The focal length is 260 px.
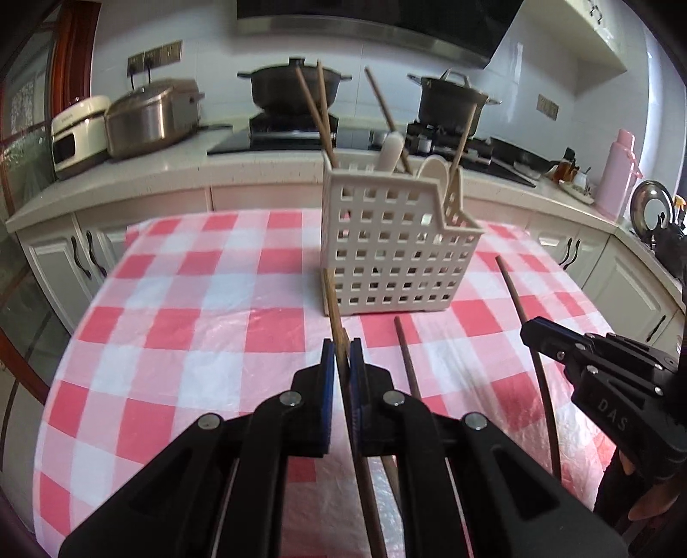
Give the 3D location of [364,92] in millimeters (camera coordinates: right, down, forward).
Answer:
(81, -707, 801)

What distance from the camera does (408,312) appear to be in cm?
28.4

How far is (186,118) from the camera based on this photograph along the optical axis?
22.13 inches

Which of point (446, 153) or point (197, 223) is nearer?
point (197, 223)

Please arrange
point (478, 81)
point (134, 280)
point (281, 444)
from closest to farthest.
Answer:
point (281, 444)
point (134, 280)
point (478, 81)

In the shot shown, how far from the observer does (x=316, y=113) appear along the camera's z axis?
0.695 feet

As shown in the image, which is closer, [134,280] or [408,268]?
[408,268]

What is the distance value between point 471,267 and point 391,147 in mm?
273

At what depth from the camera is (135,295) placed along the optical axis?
260 millimetres

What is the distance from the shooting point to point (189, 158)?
41.7 centimetres

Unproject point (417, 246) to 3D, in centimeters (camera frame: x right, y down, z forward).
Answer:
(6.5, -3.2, 22.3)

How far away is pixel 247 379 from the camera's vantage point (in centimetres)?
20.4

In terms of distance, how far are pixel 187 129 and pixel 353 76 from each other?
23.76 inches

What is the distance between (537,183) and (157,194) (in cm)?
100.3

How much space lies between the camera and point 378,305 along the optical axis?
0.267m

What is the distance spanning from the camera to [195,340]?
22.6 centimetres

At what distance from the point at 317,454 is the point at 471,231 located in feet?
0.715

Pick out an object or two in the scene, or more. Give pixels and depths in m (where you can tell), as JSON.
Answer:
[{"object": "steel cooker", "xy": [150, 116], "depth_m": 0.441}, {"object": "red-and-white checked cloth", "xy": [193, 322], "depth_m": 0.243}, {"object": "dark brown chopstick", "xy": [515, 296]}, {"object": "white slotted utensil basket", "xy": [387, 258], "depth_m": 0.228}, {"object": "pink flask", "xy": [618, 172]}, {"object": "light brown chopstick", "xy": [333, 301], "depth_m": 0.154}]
